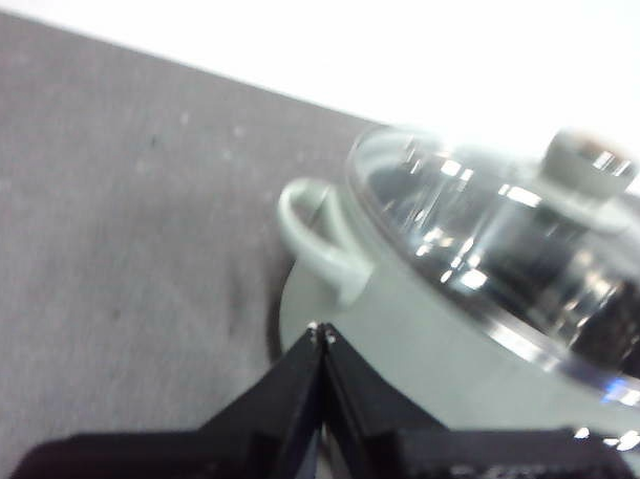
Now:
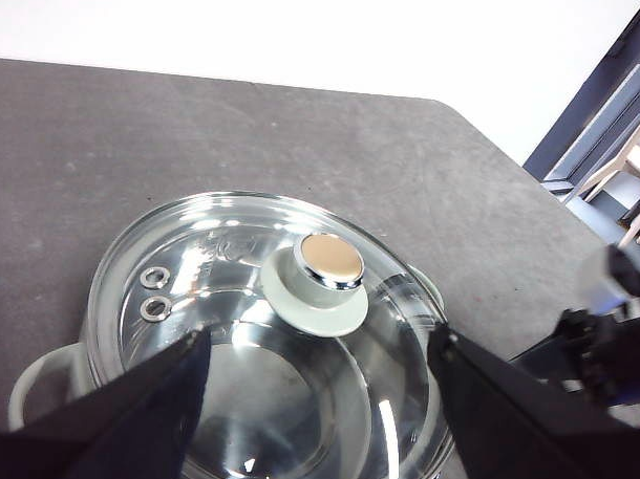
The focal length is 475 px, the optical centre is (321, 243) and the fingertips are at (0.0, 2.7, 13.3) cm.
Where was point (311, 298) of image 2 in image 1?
[573, 182]
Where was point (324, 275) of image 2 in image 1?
[595, 155]
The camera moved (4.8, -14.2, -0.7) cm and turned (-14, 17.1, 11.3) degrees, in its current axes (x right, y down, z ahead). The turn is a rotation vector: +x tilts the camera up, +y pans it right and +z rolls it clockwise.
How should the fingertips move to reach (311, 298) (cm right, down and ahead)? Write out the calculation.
Same point in image 1: (573, 182)
Lens distortion: small
Without the rotation = (573, 182) rotated by (14, -17.1, -11.3) degrees = (396, 36)
Disparity in y = 36 − 298 = -262 px
Pixels from centre = 36 − 243 = -207 px
Depth = (focal length × move down − pixels from centre × move ahead) / disparity = (475 × (-14.2) − (-207) × (-0.7)) / (-262) = (-6745 − 144.9) / (-262) = -6889.9 / (-262) = 26.3 cm
Right of the camera = (x − centre x) × depth / focal length = (311 − 321) × 26.3 / 475 = -0.6 cm
Down from the camera = (y − centre y) × depth / focal length = (298 − 243) × 26.3 / 475 = 3.0 cm
From the fingertips = (right, down, depth) − fingertips = (-0.6, 3.0, 26.3) − (0.0, 2.7, 13.3) = (-0.6, 0.3, 13.0) cm
If I closed now, would that point be between the fingertips? no
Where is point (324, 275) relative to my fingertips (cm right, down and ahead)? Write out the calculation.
Same point in image 1: (595, 155)
Lens distortion: small
Without the rotation = (595, 155) rotated by (14, -17.1, -11.3) degrees = (413, 6)
Disparity in y = 6 − 275 = -269 px
Pixels from centre = 6 − 243 = -237 px
Depth = (focal length × move down − pixels from centre × move ahead) / disparity = (475 × (-14.2) − (-237) × (-0.7)) / (-269) = (-6745 − 165.9) / (-269) = -6910.9 / (-269) = 25.7 cm
Right of the camera = (x − centre x) × depth / focal length = (324 − 321) × 25.7 / 475 = 0.2 cm
Down from the camera = (y − centre y) × depth / focal length = (275 − 243) × 25.7 / 475 = 1.7 cm
From the fingertips = (right, down, depth) − fingertips = (0.2, 1.7, 25.7) − (0.0, 2.7, 13.3) = (0.2, -1.0, 12.4) cm
If I closed now, would that point be between the fingertips? no
